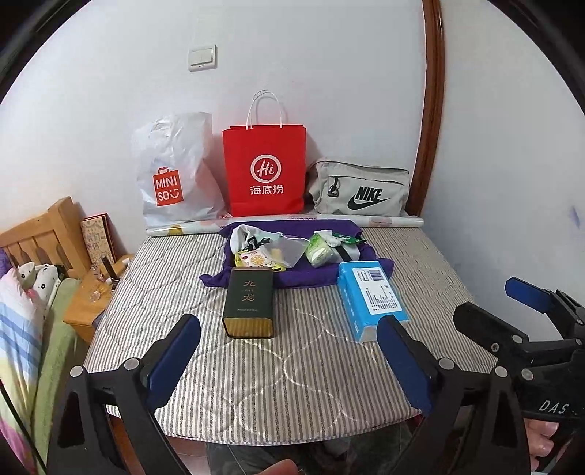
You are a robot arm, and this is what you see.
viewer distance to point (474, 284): 554 mm
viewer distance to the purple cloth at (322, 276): 454 mm
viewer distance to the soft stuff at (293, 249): 515 mm
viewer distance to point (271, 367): 325 mm
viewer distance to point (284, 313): 414 mm
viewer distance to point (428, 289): 463 mm
